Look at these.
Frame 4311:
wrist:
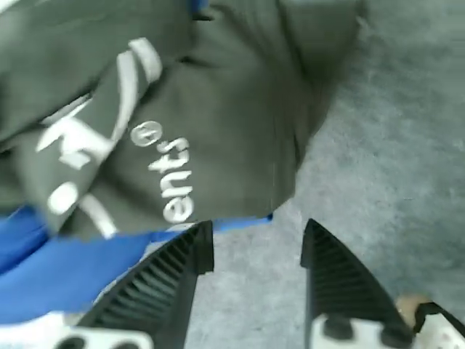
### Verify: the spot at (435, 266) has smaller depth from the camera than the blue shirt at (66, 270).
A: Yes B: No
B: No

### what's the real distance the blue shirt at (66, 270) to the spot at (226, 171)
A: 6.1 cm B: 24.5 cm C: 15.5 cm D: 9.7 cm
D: 9.7 cm

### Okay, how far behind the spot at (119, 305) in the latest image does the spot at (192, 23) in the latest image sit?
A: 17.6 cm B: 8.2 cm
B: 8.2 cm

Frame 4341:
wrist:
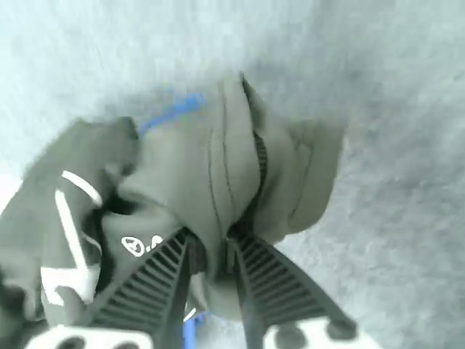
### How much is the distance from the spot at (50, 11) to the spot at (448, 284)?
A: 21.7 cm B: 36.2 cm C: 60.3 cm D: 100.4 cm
B: 36.2 cm

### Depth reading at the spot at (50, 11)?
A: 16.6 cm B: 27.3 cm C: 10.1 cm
B: 27.3 cm

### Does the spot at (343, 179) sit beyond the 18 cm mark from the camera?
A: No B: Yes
B: Yes

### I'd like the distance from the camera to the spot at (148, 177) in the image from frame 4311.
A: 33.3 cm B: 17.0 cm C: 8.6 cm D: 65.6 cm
B: 17.0 cm

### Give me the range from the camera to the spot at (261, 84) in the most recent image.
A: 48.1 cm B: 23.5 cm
B: 23.5 cm

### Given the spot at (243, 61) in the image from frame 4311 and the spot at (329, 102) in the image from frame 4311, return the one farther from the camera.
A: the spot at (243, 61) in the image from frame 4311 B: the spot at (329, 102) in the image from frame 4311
B: the spot at (329, 102) in the image from frame 4311

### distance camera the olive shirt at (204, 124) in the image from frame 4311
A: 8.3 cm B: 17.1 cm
B: 17.1 cm

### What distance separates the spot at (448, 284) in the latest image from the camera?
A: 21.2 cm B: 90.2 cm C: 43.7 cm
A: 21.2 cm

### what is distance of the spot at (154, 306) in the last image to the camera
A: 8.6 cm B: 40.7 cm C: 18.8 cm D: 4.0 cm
A: 8.6 cm

